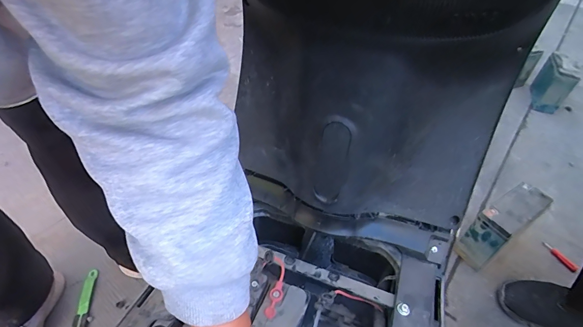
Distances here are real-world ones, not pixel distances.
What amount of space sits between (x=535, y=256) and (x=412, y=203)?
1.921 ft

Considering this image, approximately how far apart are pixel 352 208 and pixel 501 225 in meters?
0.436

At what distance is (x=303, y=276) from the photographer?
1.538ft

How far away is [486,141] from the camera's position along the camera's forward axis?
435 millimetres

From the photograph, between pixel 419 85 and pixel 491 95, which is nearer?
pixel 419 85

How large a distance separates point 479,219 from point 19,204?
3.754ft

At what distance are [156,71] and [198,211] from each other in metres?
0.100

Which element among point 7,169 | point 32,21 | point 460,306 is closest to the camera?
point 32,21

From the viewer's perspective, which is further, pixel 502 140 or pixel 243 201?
pixel 502 140

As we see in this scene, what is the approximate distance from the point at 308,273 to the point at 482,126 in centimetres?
30.9

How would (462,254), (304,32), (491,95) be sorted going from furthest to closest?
(462,254) > (491,95) > (304,32)

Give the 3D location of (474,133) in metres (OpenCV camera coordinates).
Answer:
(0.240, -0.039, 0.432)

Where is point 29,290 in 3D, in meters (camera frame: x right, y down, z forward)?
(-0.495, 0.241, 0.621)

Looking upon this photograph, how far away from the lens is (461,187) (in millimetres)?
462

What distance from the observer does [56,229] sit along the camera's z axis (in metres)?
0.878

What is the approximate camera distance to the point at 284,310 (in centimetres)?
41.8

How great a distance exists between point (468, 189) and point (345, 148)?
200 mm

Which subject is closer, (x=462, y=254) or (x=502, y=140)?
(x=462, y=254)

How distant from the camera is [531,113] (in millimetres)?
1238

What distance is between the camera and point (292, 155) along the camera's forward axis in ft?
1.603

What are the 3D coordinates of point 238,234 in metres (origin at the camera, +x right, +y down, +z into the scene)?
(-0.041, 0.056, 0.258)

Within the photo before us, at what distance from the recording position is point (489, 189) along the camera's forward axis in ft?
3.100

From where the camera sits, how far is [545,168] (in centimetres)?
101.9
